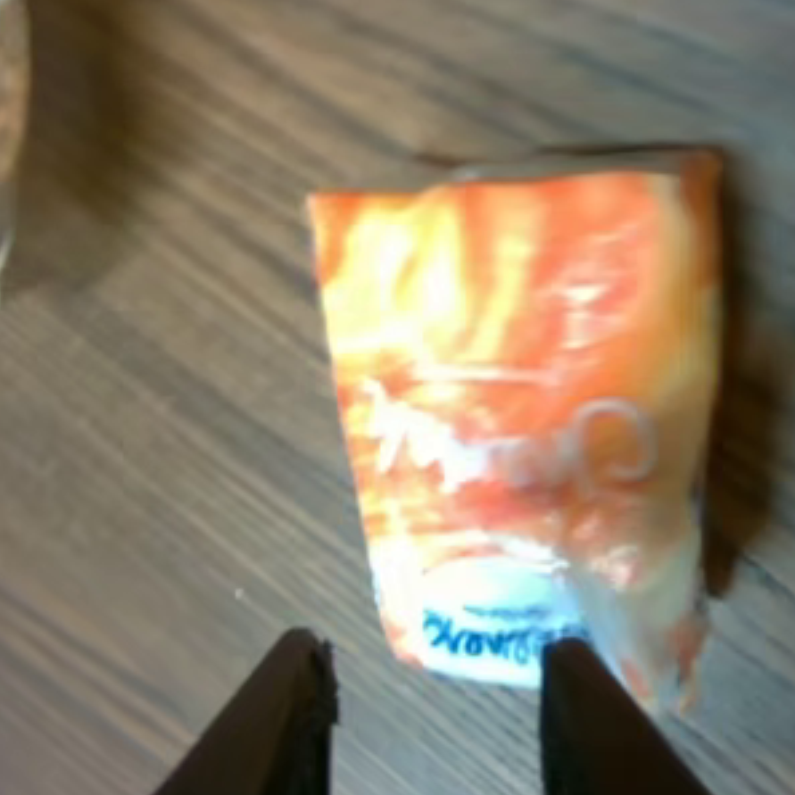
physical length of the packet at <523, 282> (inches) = 2.8
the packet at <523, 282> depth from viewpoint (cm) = 10.9
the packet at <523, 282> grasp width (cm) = 5.0
